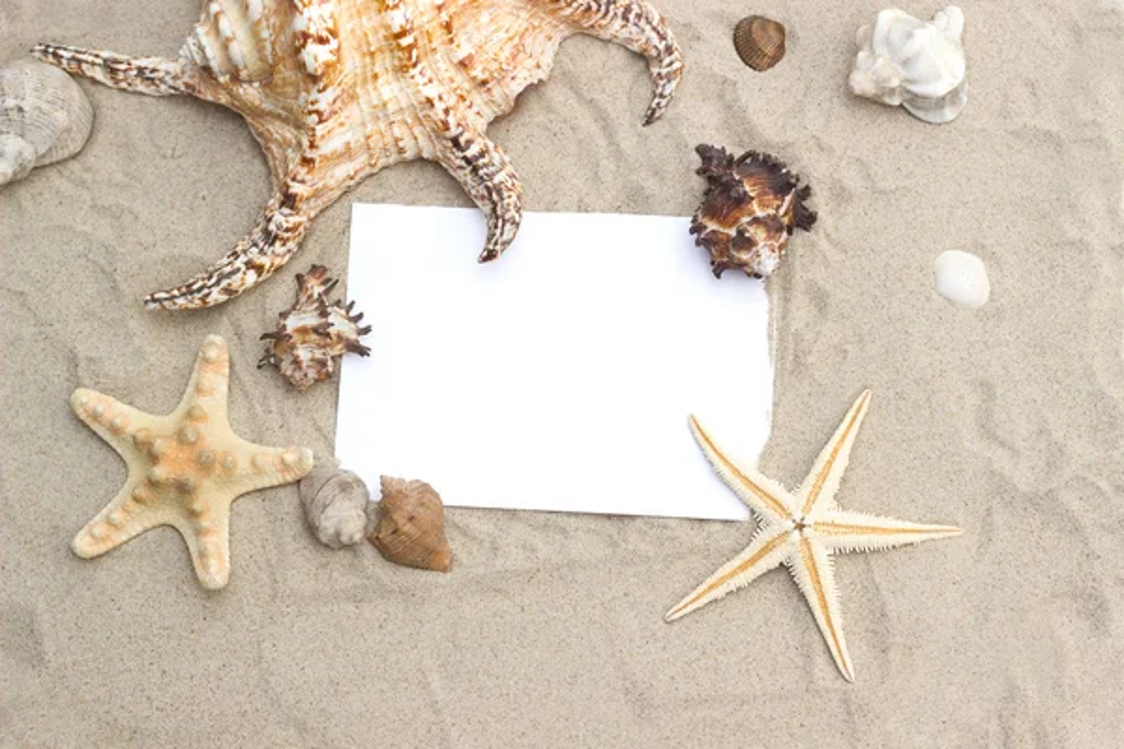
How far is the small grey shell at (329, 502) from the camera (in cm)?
65.4
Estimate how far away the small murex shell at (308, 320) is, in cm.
66.0
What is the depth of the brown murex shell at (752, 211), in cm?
66.4
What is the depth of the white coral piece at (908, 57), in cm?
68.3
